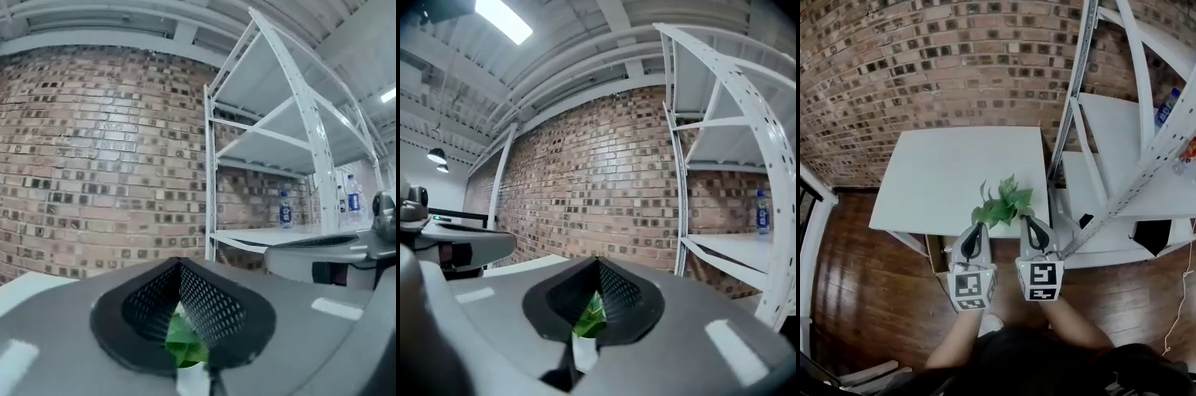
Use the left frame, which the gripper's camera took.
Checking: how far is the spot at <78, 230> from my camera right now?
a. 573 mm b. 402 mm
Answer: a
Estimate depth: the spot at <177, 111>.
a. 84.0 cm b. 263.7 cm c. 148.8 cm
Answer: a
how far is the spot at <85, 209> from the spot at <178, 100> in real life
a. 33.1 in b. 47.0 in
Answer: a
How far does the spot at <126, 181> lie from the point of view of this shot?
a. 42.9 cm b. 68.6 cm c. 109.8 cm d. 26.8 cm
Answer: b
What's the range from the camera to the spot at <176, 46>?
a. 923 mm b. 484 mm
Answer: a
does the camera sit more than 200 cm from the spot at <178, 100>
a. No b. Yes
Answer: a
